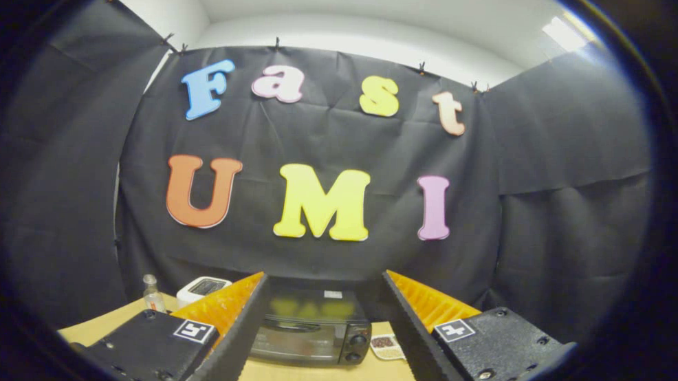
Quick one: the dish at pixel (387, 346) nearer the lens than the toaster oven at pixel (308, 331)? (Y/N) N
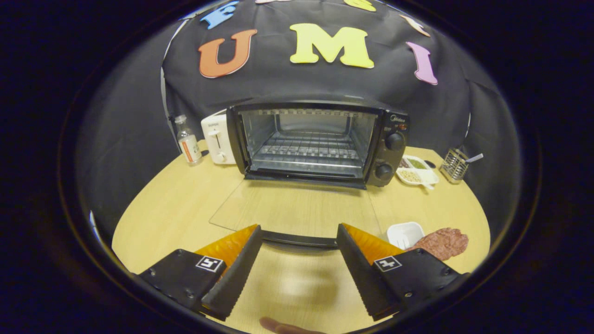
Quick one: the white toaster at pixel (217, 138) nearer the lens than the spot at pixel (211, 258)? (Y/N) N
